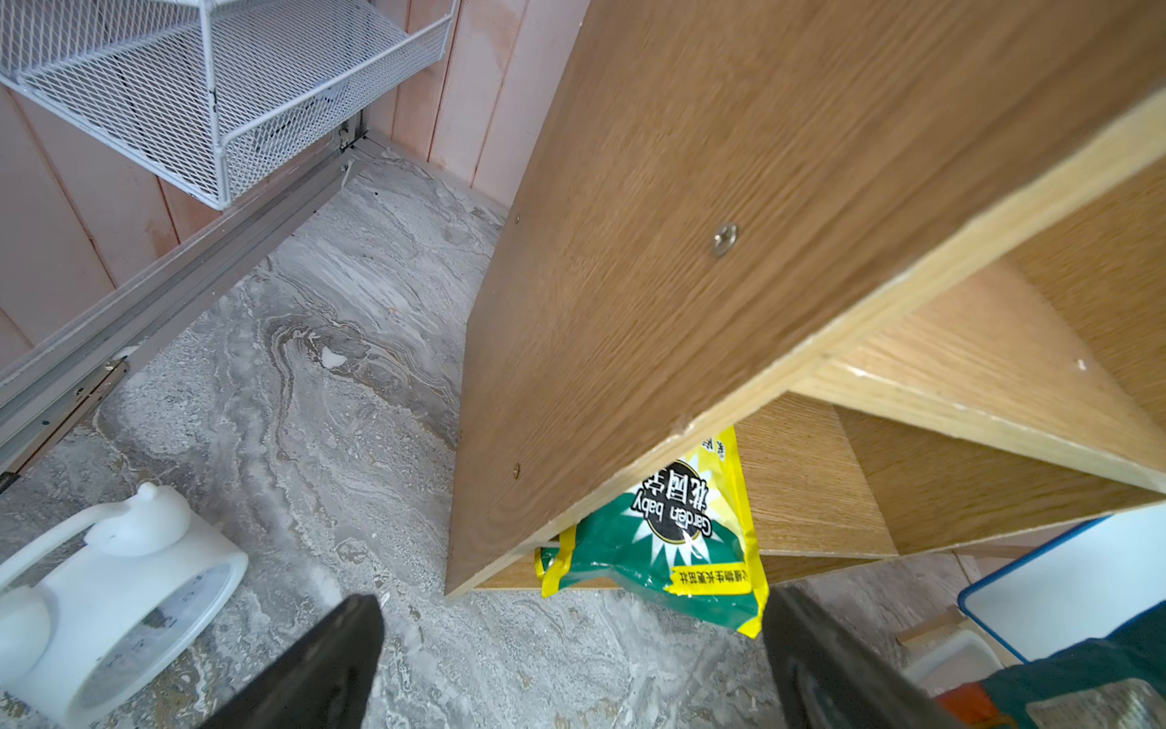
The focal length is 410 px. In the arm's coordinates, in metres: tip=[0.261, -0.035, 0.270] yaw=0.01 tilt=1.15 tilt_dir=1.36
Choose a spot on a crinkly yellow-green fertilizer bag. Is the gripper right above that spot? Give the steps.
Crinkly yellow-green fertilizer bag: pixel (670, 540)
Spot straight below the gripper: (411, 661)
Gap right in the image ≈ 0.082 m
Gap up in the image ≈ 0.038 m
Image right, in the arm's axes = (cos(yaw), sin(yaw)) = (cos(0.01), sin(0.01)) = (1.000, 0.010)
Image up, in the arm's axes = (-sin(yaw), cos(yaw)) = (-0.010, 1.000)
Move = gap right × image right + gap up × image up = 0.082 × (1.000, 0.010) + 0.038 × (-0.010, 1.000) = (0.082, 0.039) m
New position = tip + move = (0.261, -0.035) + (0.082, 0.039) = (0.343, 0.004) m
Distance to move = √(0.082² + 0.039²) = 0.091 m
Lined up (within 0.02 m)? 0.091 ≥ 0.02, so no
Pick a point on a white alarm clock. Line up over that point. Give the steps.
White alarm clock: pixel (103, 624)
Spot straight below the gripper: (411, 661)
Gap right in the image ≈ -0.142 m
Gap up in the image ≈ 0.006 m
Image right, in the arm's axes = (cos(yaw), sin(yaw)) = (cos(0.01), sin(0.01)) = (1.000, 0.010)
Image up, in the arm's axes = (-sin(yaw), cos(yaw)) = (-0.010, 1.000)
Move = gap right × image right + gap up × image up = -0.142 × (1.000, 0.010) + 0.006 × (-0.010, 1.000) = (-0.142, 0.005) m
New position = tip + move = (0.261, -0.035) + (-0.142, 0.005) = (0.119, -0.030) m
Distance to move = √((-0.142)² + 0.005²) = 0.142 m
Already lined up (within 0.02 m)? 0.142 ≥ 0.02, so no
